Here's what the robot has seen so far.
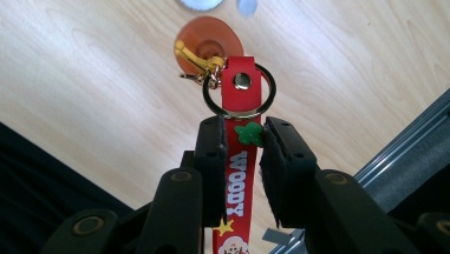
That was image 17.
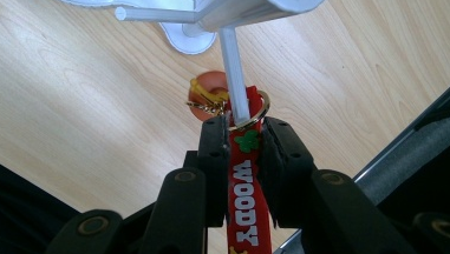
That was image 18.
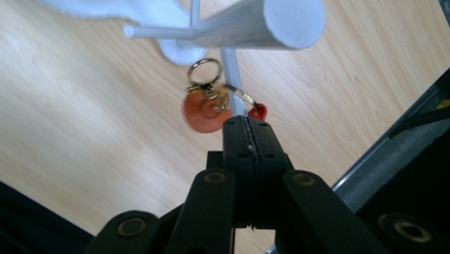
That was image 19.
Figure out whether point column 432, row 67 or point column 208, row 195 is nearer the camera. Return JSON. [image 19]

{"value": "point column 208, row 195"}

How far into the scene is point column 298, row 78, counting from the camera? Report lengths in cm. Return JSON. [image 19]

{"value_cm": 36.7}

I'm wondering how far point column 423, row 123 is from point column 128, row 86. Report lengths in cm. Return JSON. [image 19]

{"value_cm": 139.5}

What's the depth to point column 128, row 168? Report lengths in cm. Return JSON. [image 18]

{"value_cm": 33.2}

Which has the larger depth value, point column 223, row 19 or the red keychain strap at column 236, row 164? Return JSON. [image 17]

{"value": "point column 223, row 19"}

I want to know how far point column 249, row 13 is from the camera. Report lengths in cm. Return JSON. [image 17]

{"value_cm": 29.7}

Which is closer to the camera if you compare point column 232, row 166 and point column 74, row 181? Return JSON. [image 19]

{"value": "point column 232, row 166"}

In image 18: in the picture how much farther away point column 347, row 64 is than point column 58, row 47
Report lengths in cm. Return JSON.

{"value_cm": 7.5}

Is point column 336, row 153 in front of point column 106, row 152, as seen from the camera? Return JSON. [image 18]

{"value": false}

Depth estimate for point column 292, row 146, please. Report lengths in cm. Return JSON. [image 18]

{"value_cm": 8.4}

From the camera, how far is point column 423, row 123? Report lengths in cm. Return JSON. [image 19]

{"value_cm": 121.7}

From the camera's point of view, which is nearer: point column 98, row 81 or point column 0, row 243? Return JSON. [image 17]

{"value": "point column 98, row 81"}

